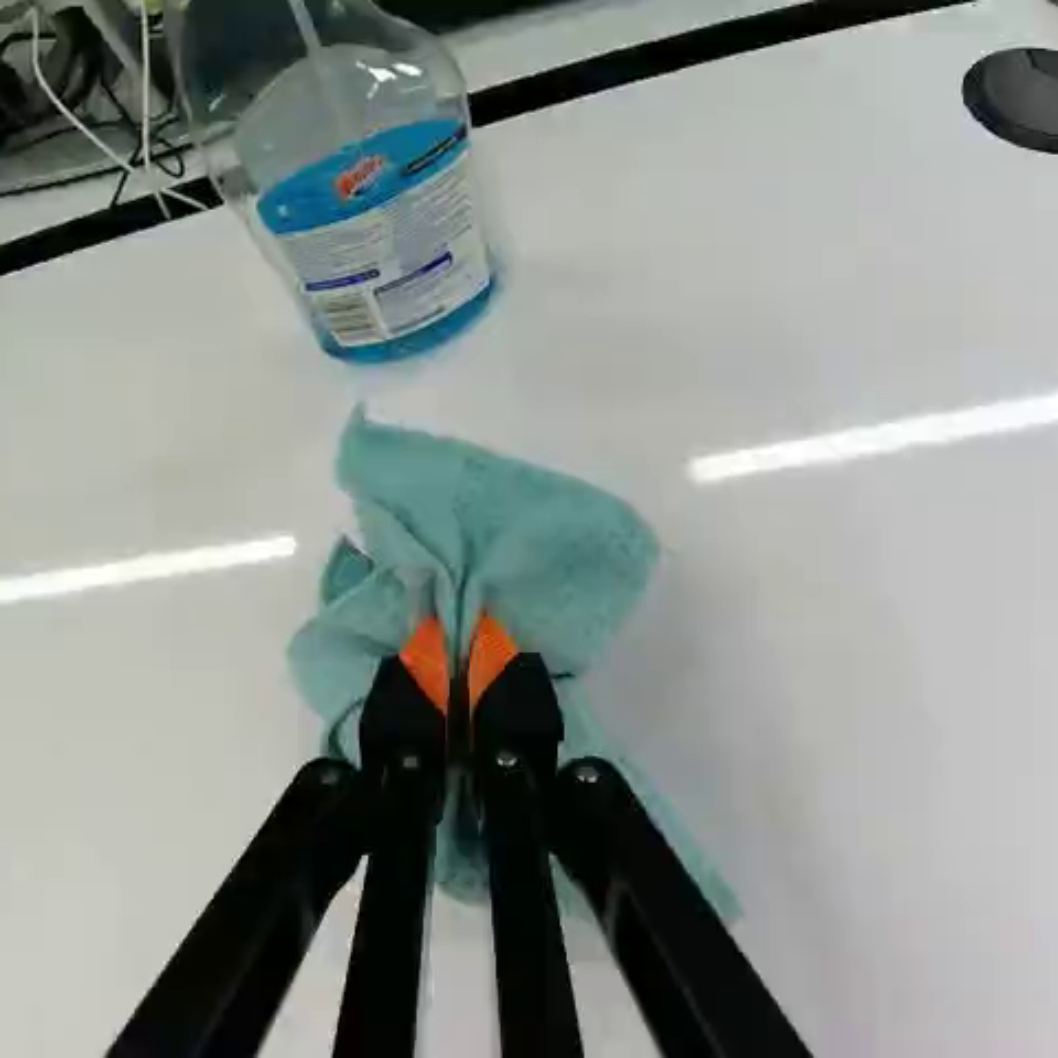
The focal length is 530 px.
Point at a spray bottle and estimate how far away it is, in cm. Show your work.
Position in the image: (389, 254)
Edge pixels: (216, 186), (471, 148)
Size in the image = √((471 - 216)² + (186 - 148)²) = 258 px
Real size ≈ 10.8 cm
Depth = focal length · real size / size in the image = 530 · 10.8 / 258 = 22.2 cm
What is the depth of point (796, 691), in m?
0.22
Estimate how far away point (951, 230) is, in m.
0.27
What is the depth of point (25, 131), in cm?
39.5
